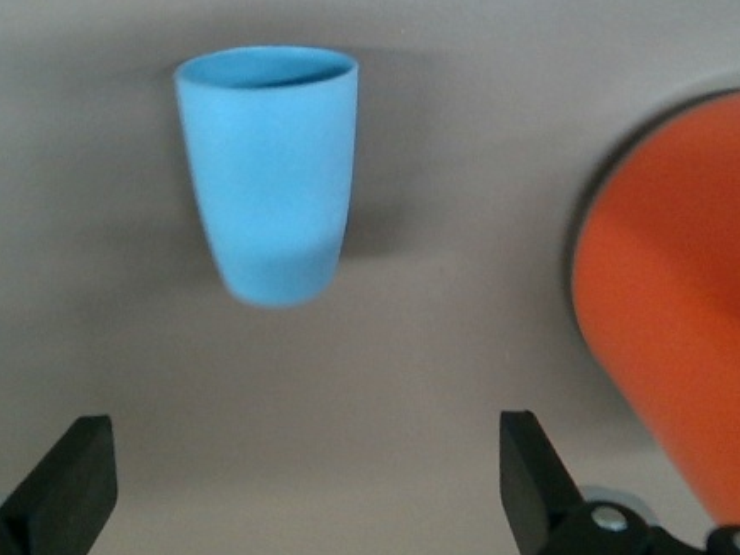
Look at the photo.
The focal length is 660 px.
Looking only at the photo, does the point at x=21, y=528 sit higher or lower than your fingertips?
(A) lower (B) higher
A
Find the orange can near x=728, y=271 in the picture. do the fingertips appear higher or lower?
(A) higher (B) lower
B
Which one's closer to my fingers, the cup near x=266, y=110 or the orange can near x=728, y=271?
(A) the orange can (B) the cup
B
